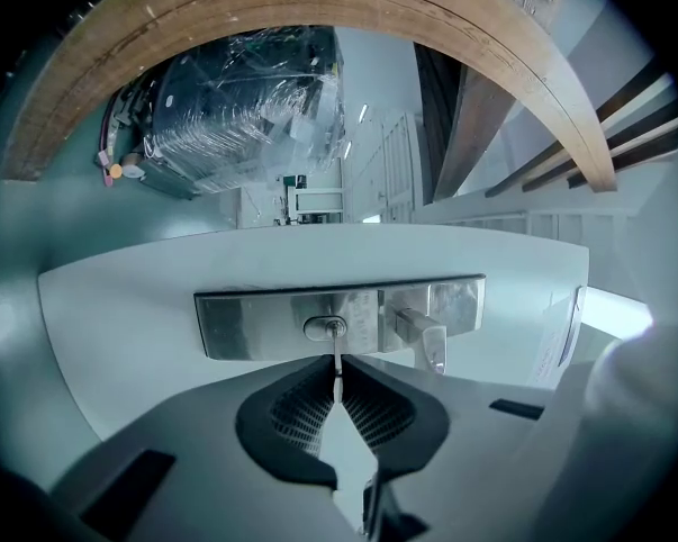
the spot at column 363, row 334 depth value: 6 inches
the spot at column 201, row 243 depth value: 5 inches
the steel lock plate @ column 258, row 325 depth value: 6 inches
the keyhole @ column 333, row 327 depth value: 6 inches
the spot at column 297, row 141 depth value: 22 inches
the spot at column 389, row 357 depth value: 6 inches
